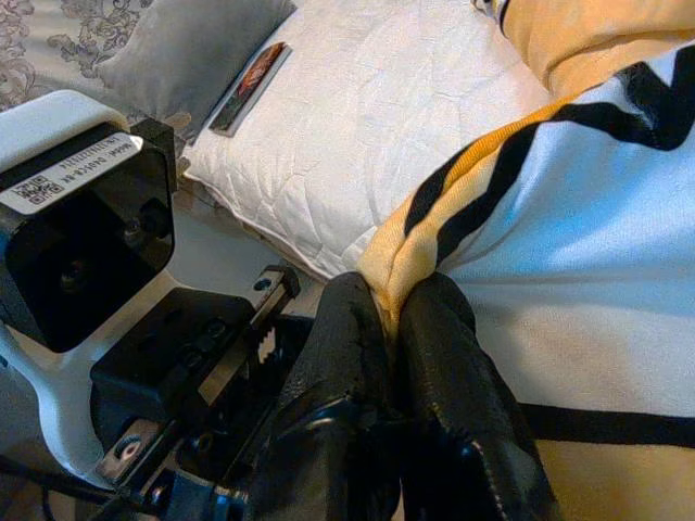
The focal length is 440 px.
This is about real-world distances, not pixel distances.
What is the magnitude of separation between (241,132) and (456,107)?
1.737 ft

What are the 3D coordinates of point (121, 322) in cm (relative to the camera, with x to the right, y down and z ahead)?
(-6.6, 1.9, 12.7)

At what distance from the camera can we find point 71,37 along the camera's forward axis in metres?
0.971

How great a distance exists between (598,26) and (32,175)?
251 mm

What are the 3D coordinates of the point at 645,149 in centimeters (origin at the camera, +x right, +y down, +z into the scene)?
(5.7, -2.1, 8.3)

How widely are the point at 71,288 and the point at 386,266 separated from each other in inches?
2.80

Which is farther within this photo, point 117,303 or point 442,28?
point 442,28

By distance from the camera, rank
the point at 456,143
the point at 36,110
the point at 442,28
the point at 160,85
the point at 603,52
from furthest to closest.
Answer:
the point at 160,85 → the point at 442,28 → the point at 456,143 → the point at 603,52 → the point at 36,110

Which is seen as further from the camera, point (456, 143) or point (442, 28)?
point (442, 28)

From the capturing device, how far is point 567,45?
23.8 cm

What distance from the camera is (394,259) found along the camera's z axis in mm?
84

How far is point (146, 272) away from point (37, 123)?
0.140ft

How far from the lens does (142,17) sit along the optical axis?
92.3 centimetres

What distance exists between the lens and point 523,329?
0.328 ft

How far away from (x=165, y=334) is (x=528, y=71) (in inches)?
12.86

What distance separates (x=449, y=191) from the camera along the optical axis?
3.35 inches

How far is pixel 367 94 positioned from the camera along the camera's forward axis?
20.57 inches

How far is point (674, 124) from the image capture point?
82 millimetres

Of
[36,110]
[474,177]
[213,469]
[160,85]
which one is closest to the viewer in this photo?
[474,177]

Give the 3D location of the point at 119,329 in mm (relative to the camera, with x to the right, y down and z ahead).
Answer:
(-66, 21, 127)

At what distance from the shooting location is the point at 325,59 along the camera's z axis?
689mm

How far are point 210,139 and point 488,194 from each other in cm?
94.7

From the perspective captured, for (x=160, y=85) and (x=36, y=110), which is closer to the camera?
(x=36, y=110)
